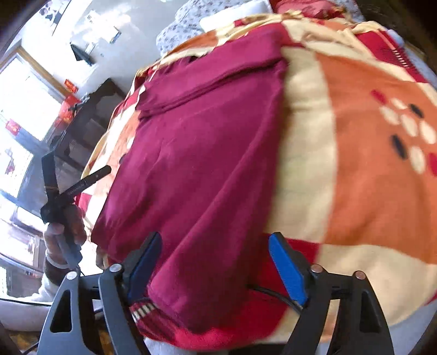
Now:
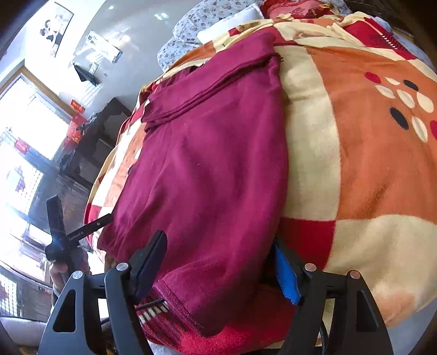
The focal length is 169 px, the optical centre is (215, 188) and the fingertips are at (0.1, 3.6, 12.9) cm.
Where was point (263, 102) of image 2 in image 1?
[263, 108]
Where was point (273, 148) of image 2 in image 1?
[268, 161]
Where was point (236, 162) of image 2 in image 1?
[229, 168]
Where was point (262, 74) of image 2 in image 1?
[265, 78]
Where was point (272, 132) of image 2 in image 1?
[269, 143]
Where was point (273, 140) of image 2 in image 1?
[268, 152]
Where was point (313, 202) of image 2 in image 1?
[301, 223]
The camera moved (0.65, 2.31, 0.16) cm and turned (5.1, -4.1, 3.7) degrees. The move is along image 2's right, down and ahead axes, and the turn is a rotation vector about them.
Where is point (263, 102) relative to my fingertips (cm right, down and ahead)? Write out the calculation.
Same point in image 1: (263, 108)
Lens distortion: too large to triangulate
Estimated depth ≈ 17.9 cm
Right of the camera ≈ 5.8 cm
Down from the camera ≈ -10.4 cm
From the fingertips = (right, down, depth) - fingertips = (5.8, -10.4, 17.9) - (0.1, 3.6, 12.9) = (5.7, -14.0, 5.0) cm
Between the fingers? no
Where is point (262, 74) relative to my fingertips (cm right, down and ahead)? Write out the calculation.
Same point in image 1: (265, 78)
Lens distortion: too large to triangulate
Estimated depth ≈ 20.0 cm
Right of the camera ≈ 7.0 cm
Down from the camera ≈ -16.8 cm
From the fingertips = (right, down, depth) - fingertips = (7.0, -16.8, 20.0) - (0.1, 3.6, 12.9) = (6.9, -20.4, 7.1) cm
Between the fingers? no
